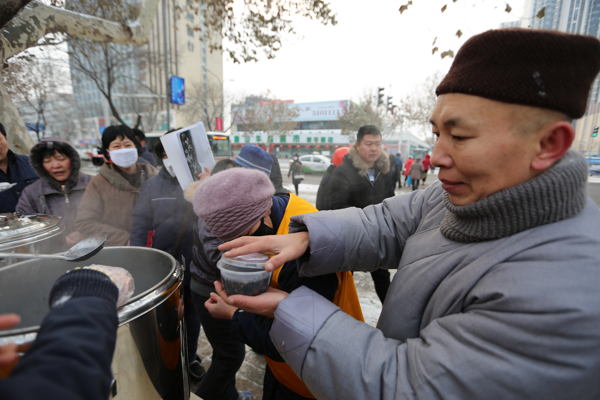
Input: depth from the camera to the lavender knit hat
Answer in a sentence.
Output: The range from the camera to the lavender knit hat is 89.9 cm.
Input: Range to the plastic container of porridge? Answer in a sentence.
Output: The plastic container of porridge lies at roughly 72.9 cm from the camera.
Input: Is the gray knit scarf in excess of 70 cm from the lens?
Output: no
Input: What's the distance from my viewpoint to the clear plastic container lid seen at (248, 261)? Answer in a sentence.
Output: Measured from the camera, the clear plastic container lid seen at (248, 261) is 76.7 cm away.
